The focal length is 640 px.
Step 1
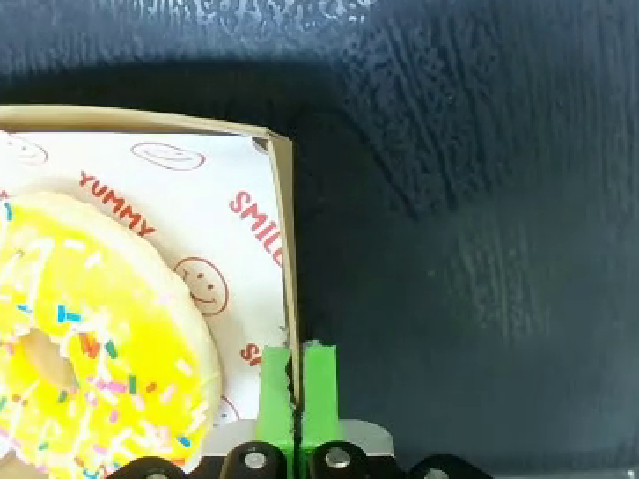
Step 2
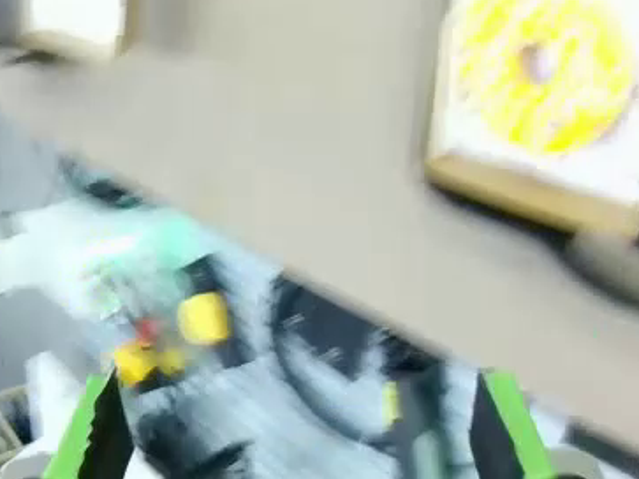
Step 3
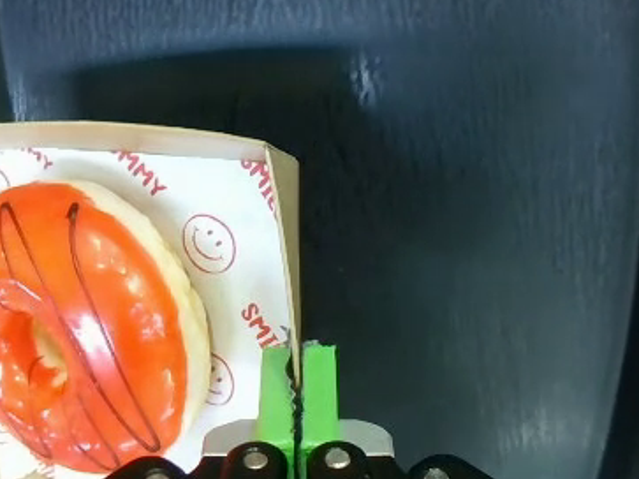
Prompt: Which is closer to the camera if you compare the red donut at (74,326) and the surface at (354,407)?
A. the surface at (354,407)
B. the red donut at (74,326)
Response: B. the red donut at (74,326)

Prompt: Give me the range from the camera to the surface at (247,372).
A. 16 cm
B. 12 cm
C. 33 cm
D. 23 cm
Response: A. 16 cm

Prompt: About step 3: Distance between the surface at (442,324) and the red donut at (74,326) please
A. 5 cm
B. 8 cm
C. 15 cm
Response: C. 15 cm

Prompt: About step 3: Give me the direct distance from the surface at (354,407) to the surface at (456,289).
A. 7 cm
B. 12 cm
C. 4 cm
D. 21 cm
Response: A. 7 cm

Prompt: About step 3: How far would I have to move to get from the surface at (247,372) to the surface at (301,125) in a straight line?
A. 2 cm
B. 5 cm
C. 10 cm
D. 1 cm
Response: C. 10 cm

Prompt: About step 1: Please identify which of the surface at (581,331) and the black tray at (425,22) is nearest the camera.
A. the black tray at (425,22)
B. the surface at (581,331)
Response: A. the black tray at (425,22)

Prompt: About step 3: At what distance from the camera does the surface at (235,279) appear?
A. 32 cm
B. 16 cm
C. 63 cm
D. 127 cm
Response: B. 16 cm

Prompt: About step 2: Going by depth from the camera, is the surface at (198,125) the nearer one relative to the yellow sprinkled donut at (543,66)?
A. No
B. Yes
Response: A. No

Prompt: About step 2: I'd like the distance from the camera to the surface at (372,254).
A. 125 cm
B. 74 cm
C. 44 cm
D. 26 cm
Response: C. 44 cm

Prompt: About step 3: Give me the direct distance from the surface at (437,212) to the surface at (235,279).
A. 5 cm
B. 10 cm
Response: B. 10 cm

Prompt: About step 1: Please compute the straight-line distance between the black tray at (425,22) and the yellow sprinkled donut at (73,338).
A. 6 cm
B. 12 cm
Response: B. 12 cm

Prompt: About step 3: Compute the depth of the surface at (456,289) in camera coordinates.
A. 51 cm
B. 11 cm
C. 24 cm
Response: C. 24 cm

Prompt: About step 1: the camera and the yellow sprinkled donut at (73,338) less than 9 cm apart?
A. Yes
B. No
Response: B. No

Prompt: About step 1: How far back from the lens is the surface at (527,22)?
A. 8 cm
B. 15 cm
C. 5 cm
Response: B. 15 cm

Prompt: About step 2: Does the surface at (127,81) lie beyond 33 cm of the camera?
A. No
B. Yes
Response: B. Yes

